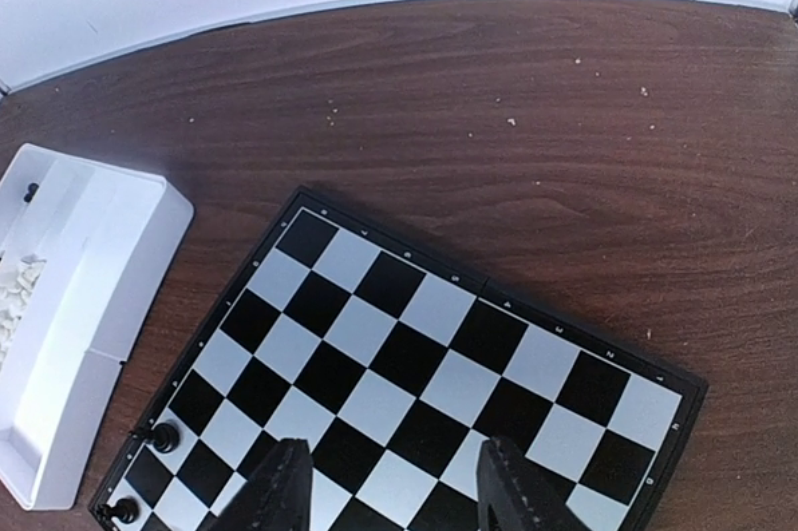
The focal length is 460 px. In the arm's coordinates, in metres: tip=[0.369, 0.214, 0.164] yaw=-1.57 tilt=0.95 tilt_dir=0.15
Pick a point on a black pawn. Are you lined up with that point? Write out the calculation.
Black pawn: pixel (126, 511)
Where the gripper would land, going straight down: (452, 456)
Error right in the picture ≈ -0.199 m
Error up in the picture ≈ -0.050 m
Picture right, in the arm's axes = (cos(yaw), sin(yaw)) = (cos(-1.57), sin(-1.57)) = (0.001, -1.000)
Picture up, in the arm's axes = (-sin(yaw), cos(yaw)) = (1.000, 0.001)
Move = error right × picture right + error up × picture up = -0.199 × (0.001, -1.000) + (-0.050) × (1.000, 0.001) = (-0.050, 0.199) m
New position = tip + move = (0.369, 0.214) + (-0.050, 0.199) = (0.319, 0.413) m
Length of the move = √((-0.050)² + 0.199²) = 0.205 m
Lined up (within 0.02 m)? 0.205 ≥ 0.02, so no
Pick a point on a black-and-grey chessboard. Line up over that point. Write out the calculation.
Black-and-grey chessboard: pixel (348, 340)
Where the gripper would land, going straight down: (452, 456)
Error right in the picture ≈ -0.055 m
Error up in the picture ≈ 0.067 m
Picture right, in the arm's axes = (cos(yaw), sin(yaw)) = (cos(-1.57), sin(-1.57)) = (0.001, -1.000)
Picture up, in the arm's axes = (-sin(yaw), cos(yaw)) = (1.000, 0.001)
Move = error right × picture right + error up × picture up = -0.055 × (0.001, -1.000) + 0.067 × (1.000, 0.001) = (0.067, 0.055) m
New position = tip + move = (0.369, 0.214) + (0.067, 0.055) = (0.436, 0.269) m
Length of the move = √(0.067² + 0.055²) = 0.087 m
Lined up before the move (within 0.02 m)? 0.087 ≥ 0.02, so no
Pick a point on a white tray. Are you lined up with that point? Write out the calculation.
White tray: pixel (105, 224)
Where the gripper would land, going straight down: (452, 456)
Error right in the picture ≈ -0.288 m
Error up in the picture ≈ 0.175 m
Picture right, in the arm's axes = (cos(yaw), sin(yaw)) = (cos(-1.57), sin(-1.57)) = (0.001, -1.000)
Picture up, in the arm's axes = (-sin(yaw), cos(yaw)) = (1.000, 0.001)
Move = error right × picture right + error up × picture up = -0.288 × (0.001, -1.000) + 0.175 × (1.000, 0.001) = (0.175, 0.288) m
New position = tip + move = (0.369, 0.214) + (0.175, 0.288) = (0.544, 0.502) m
Length of the move = √(0.175² + 0.288²) = 0.337 m
Lined up (within 0.02 m)? 0.337 ≥ 0.02, so no
